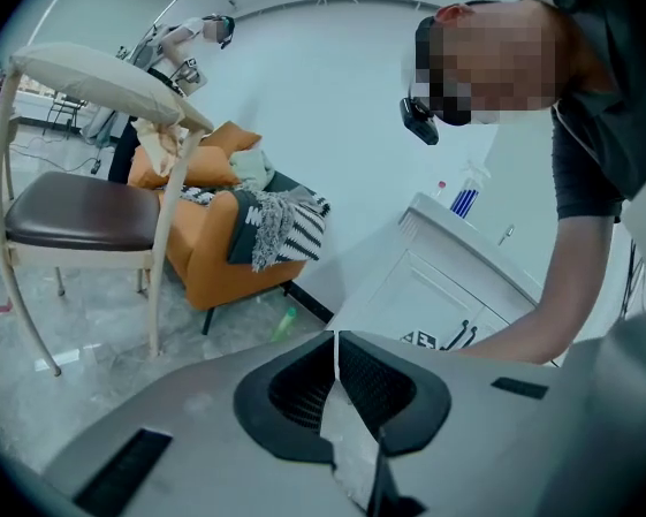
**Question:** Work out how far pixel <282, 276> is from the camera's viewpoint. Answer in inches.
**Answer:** 35.3 in.

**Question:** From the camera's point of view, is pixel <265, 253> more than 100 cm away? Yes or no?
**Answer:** No.

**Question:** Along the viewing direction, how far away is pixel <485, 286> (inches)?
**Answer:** 14.4 in.

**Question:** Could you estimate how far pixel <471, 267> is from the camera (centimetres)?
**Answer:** 37.6 cm.

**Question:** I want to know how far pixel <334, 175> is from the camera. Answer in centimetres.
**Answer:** 95.9 cm.

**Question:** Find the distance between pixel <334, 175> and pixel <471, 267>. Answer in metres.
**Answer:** 0.848 m.

